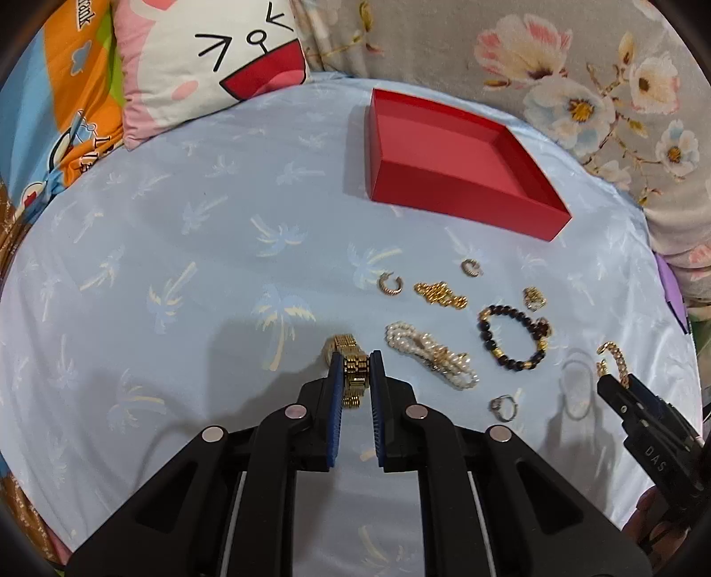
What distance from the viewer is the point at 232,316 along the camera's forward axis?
0.168m

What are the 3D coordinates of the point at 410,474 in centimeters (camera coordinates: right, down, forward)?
(3.2, 11.0, 13.2)

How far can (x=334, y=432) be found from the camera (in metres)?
0.069

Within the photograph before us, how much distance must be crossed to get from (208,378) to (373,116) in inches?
12.80

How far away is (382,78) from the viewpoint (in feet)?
1.478

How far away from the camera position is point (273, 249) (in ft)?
0.667

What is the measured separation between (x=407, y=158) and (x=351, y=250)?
0.179 m

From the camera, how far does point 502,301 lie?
0.703 feet

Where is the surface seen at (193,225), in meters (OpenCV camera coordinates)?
(-0.140, -0.054, 0.203)

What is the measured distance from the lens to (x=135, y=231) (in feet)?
0.623

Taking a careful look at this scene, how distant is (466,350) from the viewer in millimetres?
183

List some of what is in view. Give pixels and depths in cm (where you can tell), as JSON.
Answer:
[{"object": "cartoon cat pillow", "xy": [213, 58]}, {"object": "pearl bracelet", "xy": [431, 355]}, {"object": "sheet", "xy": [178, 266], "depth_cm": 17.9}, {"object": "empty red box", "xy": [462, 164], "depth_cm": 33.3}, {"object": "gold watch", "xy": [351, 373], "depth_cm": 11.6}, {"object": "floral blanket", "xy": [578, 67]}]

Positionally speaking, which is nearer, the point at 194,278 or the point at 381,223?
the point at 194,278

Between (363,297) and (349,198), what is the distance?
0.110 metres

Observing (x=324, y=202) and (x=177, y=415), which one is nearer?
(x=177, y=415)

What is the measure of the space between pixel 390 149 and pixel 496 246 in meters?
0.180

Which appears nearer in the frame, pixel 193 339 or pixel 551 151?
pixel 193 339

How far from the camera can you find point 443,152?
34.3cm
